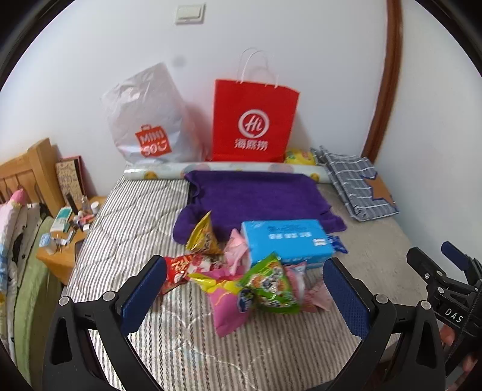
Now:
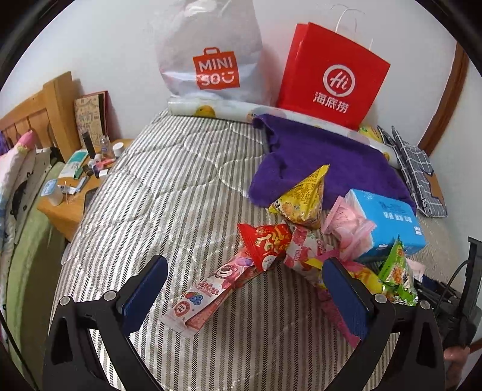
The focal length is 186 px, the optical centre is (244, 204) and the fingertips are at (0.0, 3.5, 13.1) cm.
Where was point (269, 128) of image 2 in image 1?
[193, 183]
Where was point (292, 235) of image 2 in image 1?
[191, 260]
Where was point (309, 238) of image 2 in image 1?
[204, 261]
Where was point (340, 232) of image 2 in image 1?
[226, 255]
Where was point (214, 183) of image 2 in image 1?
[154, 231]
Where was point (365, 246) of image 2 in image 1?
[248, 263]
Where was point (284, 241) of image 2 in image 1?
[188, 264]
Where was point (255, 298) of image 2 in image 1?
[174, 301]
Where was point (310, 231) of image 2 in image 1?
[207, 256]
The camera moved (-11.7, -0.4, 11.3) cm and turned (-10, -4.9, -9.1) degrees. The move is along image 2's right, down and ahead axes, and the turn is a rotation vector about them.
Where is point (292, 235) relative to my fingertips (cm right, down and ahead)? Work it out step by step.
Same point in image 1: (191, 260)
Lens distortion: small
Without the rotation = (191, 260) rotated by (10, 4.9, 9.1) degrees = (204, 218)
Disparity in x = 204 - 292 = -88 px
Pixels from centre = 204 - 244 = -40 px
Depth = (focal length * move right - pixels from centre * move ahead) / disparity = (186 * (-11.7) - (-40) * 11.3) / (-88) = (-2176.2 - (-452)) / (-88) = -1724.2 / (-88) = 19.6 cm
Right of the camera ~ 5.3 cm
Down from the camera ~ 3.4 cm
Offset = (right, down, depth) - fingertips = (5.3, 3.4, 19.6) - (0.0, 3.5, 13.1) = (5.3, -0.1, 6.5) cm
Between the fingers? no
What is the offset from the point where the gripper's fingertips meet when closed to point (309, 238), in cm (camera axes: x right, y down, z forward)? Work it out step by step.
Same point in image 1: (204, 261)
Lens distortion: too large to triangulate
Depth by eye ~ 18.3 cm
Right of the camera ~ 6.8 cm
Down from the camera ~ 3.5 cm
Offset = (right, down, depth) - fingertips = (6.8, 3.5, 18.3) - (0.0, 3.5, 13.1) = (6.8, 0.0, 5.2) cm
Between the fingers? no
